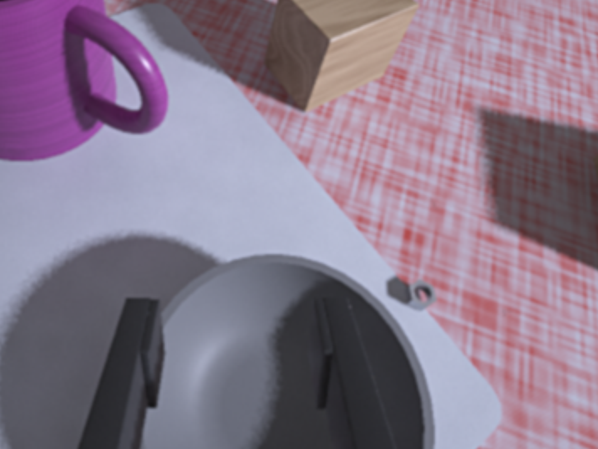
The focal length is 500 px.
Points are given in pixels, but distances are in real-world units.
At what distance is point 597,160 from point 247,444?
0.686 ft

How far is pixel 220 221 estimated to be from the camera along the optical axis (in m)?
0.202

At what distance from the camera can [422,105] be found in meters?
0.256

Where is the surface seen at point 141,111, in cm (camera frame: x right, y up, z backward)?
(-5.6, 4.0, -16.9)

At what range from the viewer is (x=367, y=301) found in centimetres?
17.0

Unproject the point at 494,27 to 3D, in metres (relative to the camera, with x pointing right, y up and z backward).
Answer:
(0.113, 0.116, -0.295)

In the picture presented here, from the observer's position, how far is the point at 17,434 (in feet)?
0.512

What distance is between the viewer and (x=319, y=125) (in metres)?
0.237

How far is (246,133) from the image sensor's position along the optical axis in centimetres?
22.4

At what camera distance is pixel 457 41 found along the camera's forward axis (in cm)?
28.3

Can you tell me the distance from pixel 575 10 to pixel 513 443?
0.259 m

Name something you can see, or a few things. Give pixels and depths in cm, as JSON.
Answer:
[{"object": "nut", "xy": [415, 300], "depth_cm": 20.1}, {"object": "bowl", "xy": [259, 414], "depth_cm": 17.2}, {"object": "block", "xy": [336, 32], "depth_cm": 19.9}, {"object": "mug", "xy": [14, 47], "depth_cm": 14.2}]

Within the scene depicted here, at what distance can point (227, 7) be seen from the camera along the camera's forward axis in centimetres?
25.9
